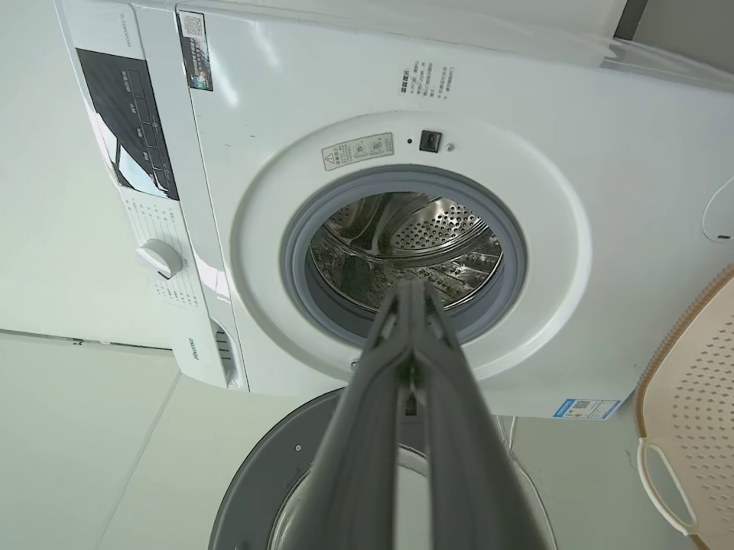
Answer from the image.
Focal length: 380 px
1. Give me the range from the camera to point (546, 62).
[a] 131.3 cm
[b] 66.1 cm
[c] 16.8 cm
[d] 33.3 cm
d
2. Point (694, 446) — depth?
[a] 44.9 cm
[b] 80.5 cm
a
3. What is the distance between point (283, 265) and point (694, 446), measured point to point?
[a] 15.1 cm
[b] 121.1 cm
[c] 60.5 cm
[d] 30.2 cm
c
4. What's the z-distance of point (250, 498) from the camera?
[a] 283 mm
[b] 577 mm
b
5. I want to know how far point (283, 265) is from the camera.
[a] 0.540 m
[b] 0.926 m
a
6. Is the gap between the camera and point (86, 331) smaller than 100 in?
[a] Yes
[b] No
a
